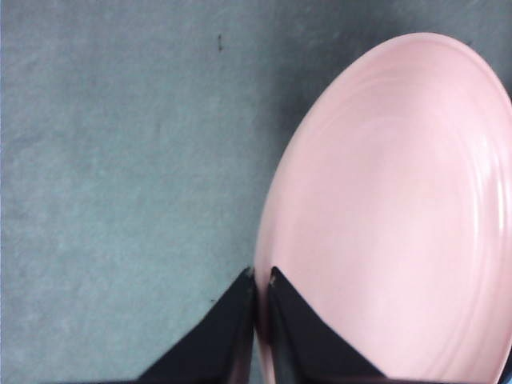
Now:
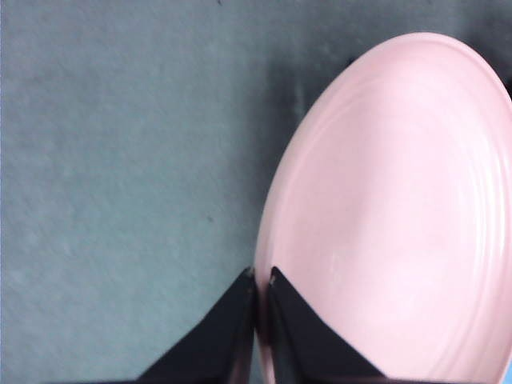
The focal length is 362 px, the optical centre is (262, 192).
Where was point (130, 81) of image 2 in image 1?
[125, 143]
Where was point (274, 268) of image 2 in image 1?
on the gripper
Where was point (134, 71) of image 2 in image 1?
[129, 132]
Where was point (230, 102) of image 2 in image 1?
[233, 167]
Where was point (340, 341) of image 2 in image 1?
on the gripper
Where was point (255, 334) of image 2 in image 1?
on the gripper
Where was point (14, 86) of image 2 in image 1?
[4, 149]
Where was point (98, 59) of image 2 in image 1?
[90, 118]
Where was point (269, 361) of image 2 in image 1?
on the gripper
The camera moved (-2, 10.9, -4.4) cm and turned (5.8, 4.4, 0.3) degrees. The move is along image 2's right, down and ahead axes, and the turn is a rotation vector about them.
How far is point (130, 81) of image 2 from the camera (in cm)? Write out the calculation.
Same point in image 1: (125, 143)
Lens distortion: small
Corrected for the turn = (125, 143) rotated by (-5.8, -4.4, -0.3) degrees = (93, 180)
Shift in y = 180 − 81 = 99 px
Pixels from centre = 180 − 192 = -12 px
Depth = (focal length × move down − pixels from centre × move ahead) / shift = (362 × 10.9 − (-12) × (-4.4)) / 99 = (3945.8 − 52.8) / 99 = 3893 / 99 = 39.3 cm
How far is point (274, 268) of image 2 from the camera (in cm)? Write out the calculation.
Same point in image 1: it moves with the camera, so can't triangulate
Depth ≈ 11.7 cm
